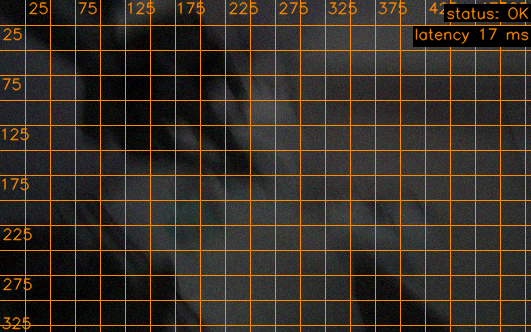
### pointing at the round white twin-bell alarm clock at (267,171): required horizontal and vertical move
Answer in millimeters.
3 mm to the right, 12 mm up.

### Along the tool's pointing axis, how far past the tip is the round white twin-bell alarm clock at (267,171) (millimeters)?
73 mm.

